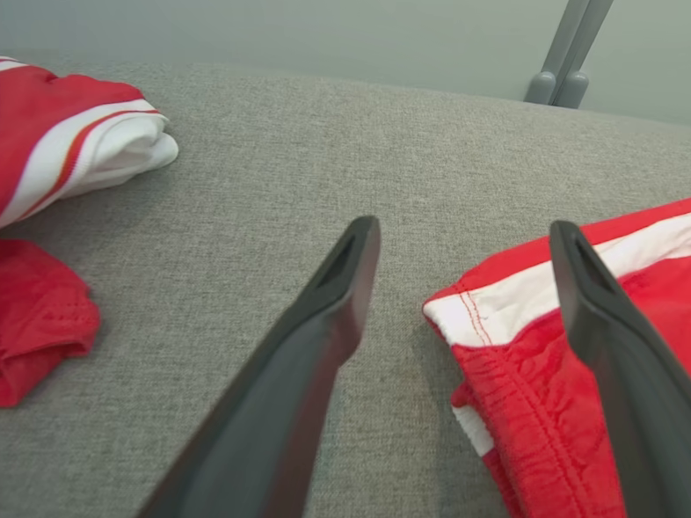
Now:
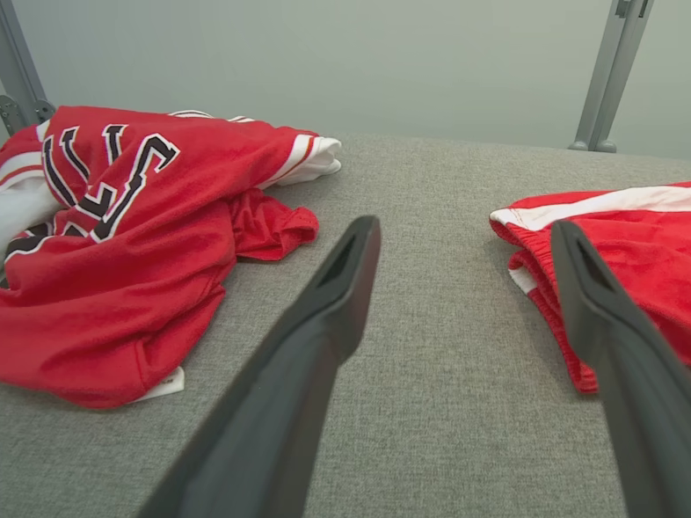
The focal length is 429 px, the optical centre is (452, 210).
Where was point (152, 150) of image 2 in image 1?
out of view
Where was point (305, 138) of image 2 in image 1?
[59, 141]
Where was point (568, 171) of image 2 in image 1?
[545, 159]
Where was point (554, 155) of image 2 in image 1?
[524, 122]
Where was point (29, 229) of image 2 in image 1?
out of view
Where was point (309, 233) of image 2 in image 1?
[74, 344]
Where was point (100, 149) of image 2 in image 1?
out of view
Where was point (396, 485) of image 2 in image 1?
out of view
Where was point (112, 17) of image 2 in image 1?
out of view
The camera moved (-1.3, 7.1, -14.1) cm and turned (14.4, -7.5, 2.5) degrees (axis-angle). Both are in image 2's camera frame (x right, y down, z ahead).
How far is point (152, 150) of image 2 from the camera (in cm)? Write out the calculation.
Same point in image 1: out of view, so can't triangulate
Depth by eye ≈ 24.2 cm
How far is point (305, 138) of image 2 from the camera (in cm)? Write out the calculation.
Same point in image 1: (59, 141)
Lens distortion: too large to triangulate
Depth by eye ≈ 30.2 cm
